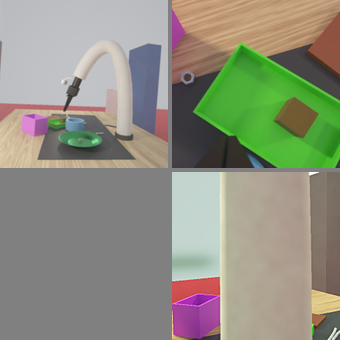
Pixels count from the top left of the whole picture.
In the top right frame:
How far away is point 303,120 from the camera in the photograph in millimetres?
207

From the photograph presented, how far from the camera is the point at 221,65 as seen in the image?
0.248m

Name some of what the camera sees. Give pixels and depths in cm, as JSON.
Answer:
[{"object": "tray", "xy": [259, 102], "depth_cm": 23.8}, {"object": "nut", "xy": [186, 74], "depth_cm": 23.4}, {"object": "block", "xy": [296, 117], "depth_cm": 20.6}]

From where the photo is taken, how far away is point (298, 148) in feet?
0.758

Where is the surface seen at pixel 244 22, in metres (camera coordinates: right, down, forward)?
(-0.016, -0.088, 0.265)

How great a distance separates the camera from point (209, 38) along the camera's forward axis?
0.836 feet

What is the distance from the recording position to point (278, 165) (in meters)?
0.206

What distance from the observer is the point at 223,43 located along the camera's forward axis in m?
0.255

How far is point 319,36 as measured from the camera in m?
0.271

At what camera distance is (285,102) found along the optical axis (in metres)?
0.238

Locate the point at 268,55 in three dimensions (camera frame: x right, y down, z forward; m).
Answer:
(0.017, -0.040, 0.258)
